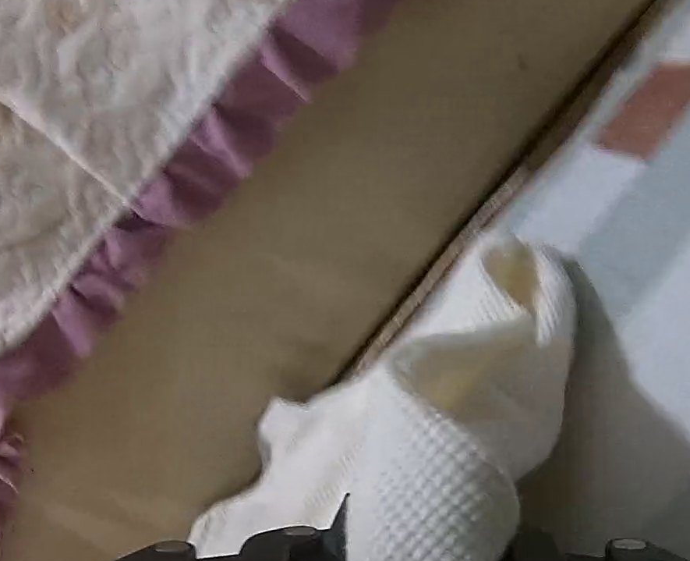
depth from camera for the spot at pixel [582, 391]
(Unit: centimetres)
19.3 cm.
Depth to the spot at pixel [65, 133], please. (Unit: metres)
Approximately 0.359 m.
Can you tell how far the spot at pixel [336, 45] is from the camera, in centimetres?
Roughly 30.2 cm.
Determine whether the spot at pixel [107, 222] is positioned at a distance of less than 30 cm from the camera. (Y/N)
N.
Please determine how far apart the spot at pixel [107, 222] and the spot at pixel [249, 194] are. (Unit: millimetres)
I get 101 mm.
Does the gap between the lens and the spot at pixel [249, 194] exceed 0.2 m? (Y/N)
Y.
